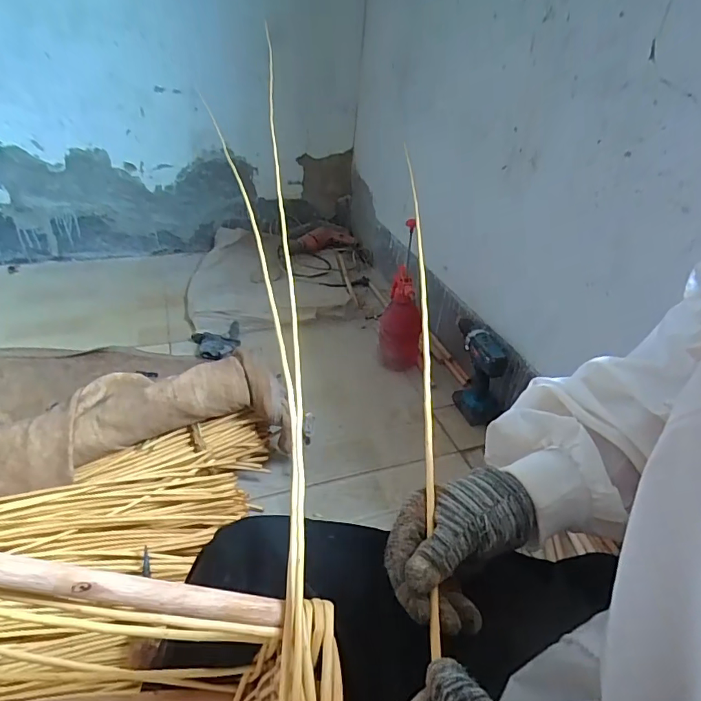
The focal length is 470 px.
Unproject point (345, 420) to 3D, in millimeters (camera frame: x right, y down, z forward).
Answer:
(-12, 166, 1124)

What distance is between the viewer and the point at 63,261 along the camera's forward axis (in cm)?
173.8

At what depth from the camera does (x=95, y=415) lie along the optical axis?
0.813 metres

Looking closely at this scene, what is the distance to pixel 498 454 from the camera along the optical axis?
0.411 m

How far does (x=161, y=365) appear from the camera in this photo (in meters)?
1.284

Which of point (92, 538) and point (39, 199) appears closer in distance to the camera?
point (92, 538)

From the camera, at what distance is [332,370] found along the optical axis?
130.9 centimetres

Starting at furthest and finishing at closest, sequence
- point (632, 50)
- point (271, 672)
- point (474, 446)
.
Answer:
point (474, 446)
point (632, 50)
point (271, 672)

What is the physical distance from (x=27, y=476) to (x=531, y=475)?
80.3 centimetres

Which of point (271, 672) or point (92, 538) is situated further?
point (92, 538)

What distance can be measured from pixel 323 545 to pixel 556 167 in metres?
0.838

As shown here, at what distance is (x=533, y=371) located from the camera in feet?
3.502

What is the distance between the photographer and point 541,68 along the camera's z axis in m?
0.907

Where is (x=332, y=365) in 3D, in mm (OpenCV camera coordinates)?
(-50, 43, 1324)

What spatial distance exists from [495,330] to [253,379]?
638 mm

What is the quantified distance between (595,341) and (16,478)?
1.031 m

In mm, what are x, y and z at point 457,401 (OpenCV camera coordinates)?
(275, 130, 1207)

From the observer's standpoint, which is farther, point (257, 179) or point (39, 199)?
point (257, 179)

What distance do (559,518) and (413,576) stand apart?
0.129 metres

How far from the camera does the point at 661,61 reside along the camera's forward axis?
0.711m

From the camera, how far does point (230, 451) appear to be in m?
0.893

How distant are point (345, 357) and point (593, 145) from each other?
0.796 meters

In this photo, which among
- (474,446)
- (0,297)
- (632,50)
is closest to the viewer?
(632,50)
